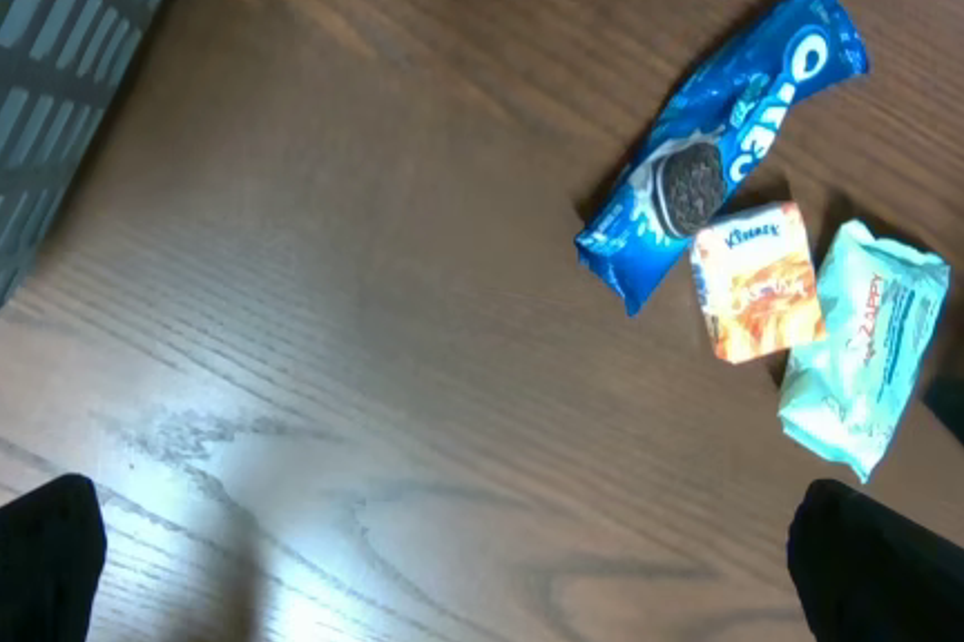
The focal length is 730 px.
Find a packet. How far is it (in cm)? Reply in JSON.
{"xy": [797, 52], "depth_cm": 33.8}
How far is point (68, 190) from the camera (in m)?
0.34
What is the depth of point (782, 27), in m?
0.34
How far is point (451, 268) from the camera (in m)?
0.37
